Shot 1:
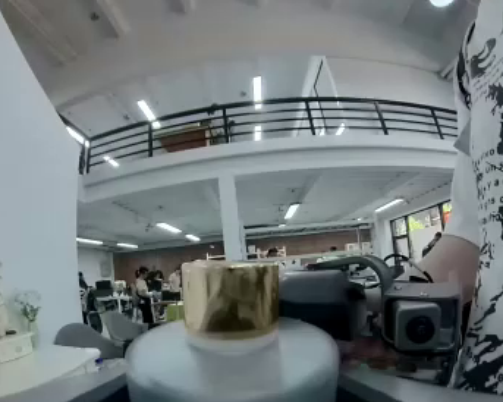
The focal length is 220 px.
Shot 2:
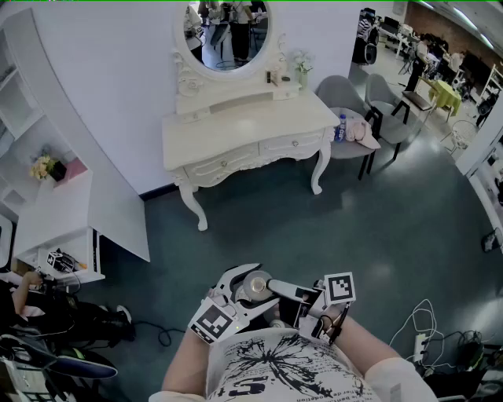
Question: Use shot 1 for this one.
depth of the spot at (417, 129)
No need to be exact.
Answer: 3.6 m

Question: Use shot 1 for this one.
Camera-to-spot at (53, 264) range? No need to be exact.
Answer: 1.0 m

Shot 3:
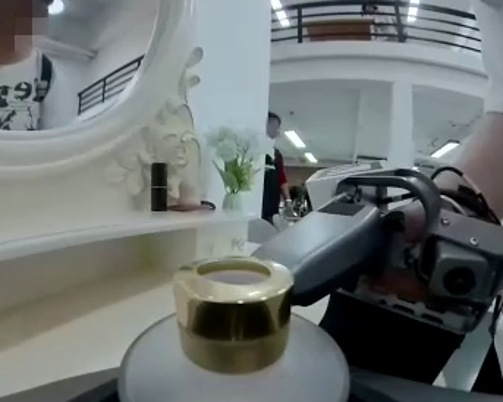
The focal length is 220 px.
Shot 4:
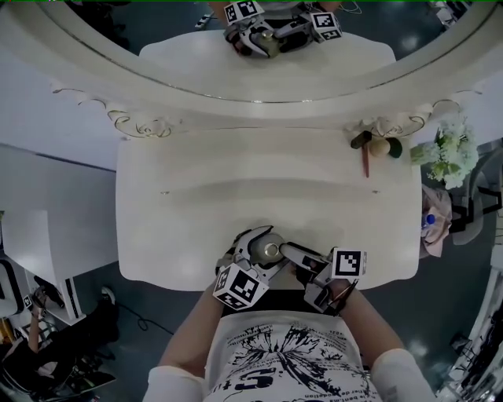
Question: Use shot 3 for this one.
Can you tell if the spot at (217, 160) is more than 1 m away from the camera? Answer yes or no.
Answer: No

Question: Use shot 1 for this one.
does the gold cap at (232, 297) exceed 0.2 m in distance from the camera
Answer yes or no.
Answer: No

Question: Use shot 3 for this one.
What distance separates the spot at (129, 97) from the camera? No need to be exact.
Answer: 0.3 m

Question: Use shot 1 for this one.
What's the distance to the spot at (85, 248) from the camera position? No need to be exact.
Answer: 5.3 m

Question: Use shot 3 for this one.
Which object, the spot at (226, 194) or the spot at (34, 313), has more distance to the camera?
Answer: The spot at (226, 194)

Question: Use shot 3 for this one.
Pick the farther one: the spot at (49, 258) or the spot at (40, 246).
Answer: The spot at (49, 258)

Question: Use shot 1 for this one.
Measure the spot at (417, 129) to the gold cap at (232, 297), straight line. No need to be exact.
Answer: 4.9 m

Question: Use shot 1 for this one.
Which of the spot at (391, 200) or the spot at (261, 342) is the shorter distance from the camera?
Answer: The spot at (261, 342)

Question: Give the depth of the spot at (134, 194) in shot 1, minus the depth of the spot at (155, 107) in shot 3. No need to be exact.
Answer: 3.0 m

